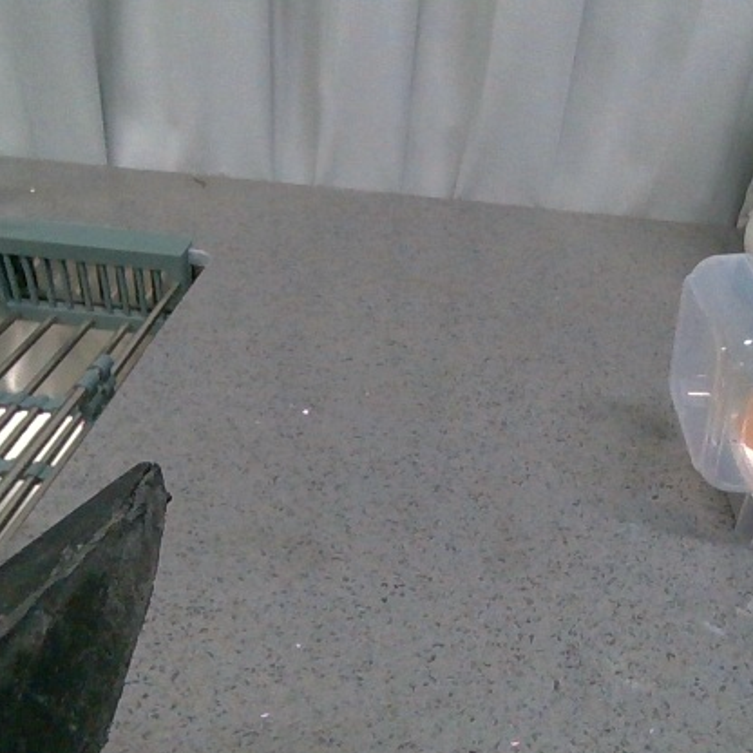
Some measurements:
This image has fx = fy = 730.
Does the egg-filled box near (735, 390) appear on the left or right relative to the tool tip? right
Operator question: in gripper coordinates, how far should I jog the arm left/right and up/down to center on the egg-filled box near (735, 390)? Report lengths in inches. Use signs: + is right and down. (6, 4)
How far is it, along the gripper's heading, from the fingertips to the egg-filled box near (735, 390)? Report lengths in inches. 8
